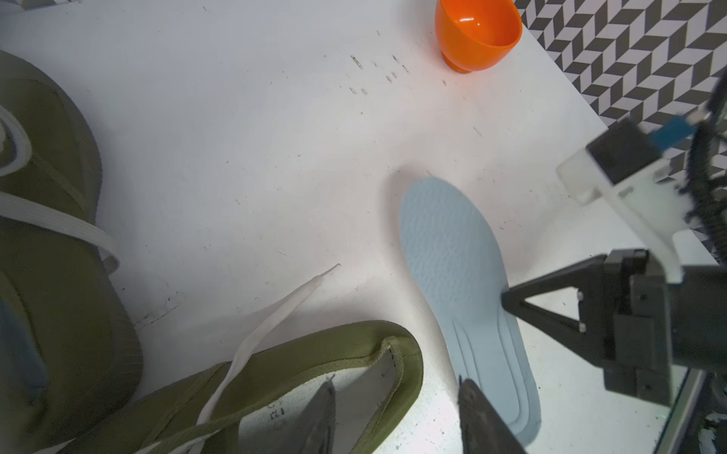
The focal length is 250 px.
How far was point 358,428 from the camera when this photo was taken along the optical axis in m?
0.204

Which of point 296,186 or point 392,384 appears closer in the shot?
point 392,384

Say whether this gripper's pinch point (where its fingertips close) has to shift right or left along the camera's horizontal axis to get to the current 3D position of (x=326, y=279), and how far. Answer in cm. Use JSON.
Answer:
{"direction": "left", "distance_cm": 4.6}

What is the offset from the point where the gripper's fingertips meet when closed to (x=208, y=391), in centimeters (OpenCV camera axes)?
(-10.7, 4.2, 6.7)

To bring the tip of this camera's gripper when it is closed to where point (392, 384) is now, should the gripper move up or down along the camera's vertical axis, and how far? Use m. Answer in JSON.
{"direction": "down", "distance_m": 0.069}

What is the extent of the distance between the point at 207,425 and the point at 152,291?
0.121 m

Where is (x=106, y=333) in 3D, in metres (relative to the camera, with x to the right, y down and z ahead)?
(-0.168, 0.057, 0.158)

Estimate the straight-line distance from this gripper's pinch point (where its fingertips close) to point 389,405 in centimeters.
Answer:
11.6

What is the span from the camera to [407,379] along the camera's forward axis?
0.647 ft

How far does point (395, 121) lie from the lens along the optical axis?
30.5 cm

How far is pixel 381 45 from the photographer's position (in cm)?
33.3

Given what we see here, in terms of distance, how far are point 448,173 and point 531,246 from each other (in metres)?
0.127

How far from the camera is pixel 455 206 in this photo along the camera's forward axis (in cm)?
28.1

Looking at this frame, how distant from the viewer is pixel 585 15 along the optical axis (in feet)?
1.276

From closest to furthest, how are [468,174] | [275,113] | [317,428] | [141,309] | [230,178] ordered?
[317,428]
[141,309]
[230,178]
[275,113]
[468,174]

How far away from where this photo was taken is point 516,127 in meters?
0.353

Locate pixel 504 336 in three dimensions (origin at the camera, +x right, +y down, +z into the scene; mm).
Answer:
(129, 95, 255)

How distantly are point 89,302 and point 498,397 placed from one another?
0.322 meters

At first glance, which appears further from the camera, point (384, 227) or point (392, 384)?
point (384, 227)

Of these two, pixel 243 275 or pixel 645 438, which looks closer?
pixel 243 275

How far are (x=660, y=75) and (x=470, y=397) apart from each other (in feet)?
1.773

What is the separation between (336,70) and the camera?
305mm

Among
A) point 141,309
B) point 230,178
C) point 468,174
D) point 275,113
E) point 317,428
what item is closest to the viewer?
point 317,428

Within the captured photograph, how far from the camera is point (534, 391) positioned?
25.1 cm

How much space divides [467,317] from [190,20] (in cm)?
41.5

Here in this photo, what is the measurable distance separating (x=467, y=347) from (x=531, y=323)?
6.6cm

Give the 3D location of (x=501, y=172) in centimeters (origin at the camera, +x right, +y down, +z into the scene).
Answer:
(16.0, -7.6, 32.4)
